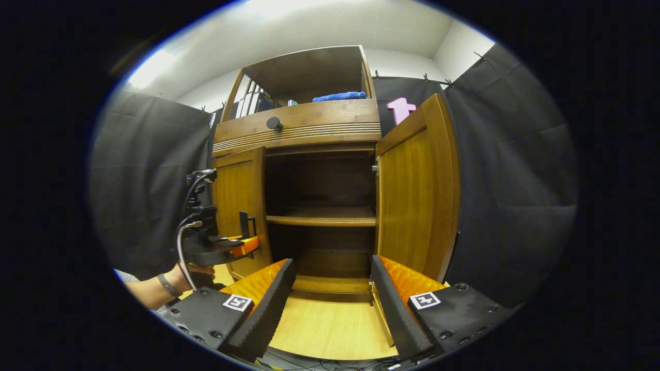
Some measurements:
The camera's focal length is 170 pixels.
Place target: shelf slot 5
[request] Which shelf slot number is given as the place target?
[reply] Slot 5
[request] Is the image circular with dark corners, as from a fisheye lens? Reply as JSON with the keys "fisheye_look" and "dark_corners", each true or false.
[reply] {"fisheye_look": true, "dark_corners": true}
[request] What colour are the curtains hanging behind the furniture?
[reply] Black
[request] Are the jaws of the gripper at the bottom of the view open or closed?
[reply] The gripper is open.
[request] Which of these two is further from the camera: the surface at (435,274), the round knob at (274,123)?
[reply] The round knob at (274,123)
